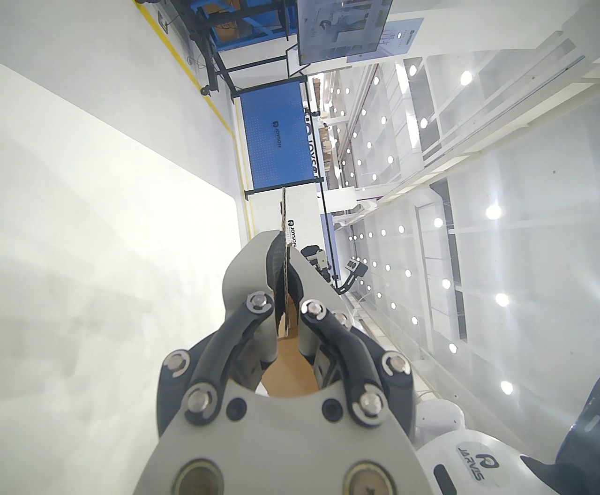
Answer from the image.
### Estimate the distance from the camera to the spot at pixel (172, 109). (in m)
1.65 m

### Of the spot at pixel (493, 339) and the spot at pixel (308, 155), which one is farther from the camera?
the spot at pixel (493, 339)

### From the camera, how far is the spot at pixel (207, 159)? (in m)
2.20 m

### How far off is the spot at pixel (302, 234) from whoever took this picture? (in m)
3.33 m

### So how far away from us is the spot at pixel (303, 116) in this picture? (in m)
3.29 m

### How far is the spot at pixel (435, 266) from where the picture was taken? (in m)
5.15 m

